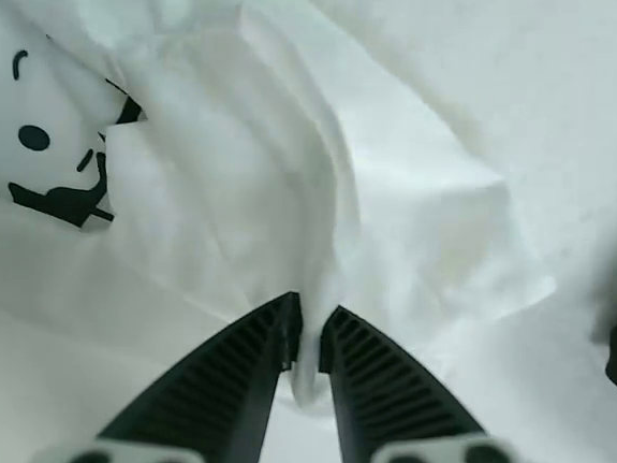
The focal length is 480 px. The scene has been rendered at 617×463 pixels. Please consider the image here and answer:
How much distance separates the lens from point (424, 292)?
0.182m

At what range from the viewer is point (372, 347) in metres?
0.109

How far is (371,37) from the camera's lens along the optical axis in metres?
0.167

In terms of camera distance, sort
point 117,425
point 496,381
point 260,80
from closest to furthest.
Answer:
point 117,425 → point 260,80 → point 496,381

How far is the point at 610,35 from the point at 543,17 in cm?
2.5

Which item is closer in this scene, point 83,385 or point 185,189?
point 185,189

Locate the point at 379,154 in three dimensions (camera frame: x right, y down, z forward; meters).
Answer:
(0.024, -0.027, 0.165)

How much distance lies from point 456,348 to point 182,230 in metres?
0.121

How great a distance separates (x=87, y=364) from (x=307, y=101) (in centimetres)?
14.5

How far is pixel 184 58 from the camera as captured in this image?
162 millimetres

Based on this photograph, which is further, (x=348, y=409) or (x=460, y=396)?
(x=460, y=396)

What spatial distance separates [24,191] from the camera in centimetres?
18.7

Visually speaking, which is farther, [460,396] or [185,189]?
[460,396]

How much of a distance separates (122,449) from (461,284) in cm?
13.7

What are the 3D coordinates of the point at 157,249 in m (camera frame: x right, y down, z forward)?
(-0.054, 0.007, 0.177)

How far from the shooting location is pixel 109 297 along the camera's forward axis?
192 millimetres

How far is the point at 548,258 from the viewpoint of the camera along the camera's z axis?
0.189m

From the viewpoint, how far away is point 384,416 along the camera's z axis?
8.8cm

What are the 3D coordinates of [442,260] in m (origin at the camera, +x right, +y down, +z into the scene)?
(0.051, 0.011, 0.180)

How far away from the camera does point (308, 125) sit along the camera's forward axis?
0.536ft

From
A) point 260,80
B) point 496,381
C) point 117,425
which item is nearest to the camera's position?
point 117,425

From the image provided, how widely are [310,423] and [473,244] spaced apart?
0.354 feet
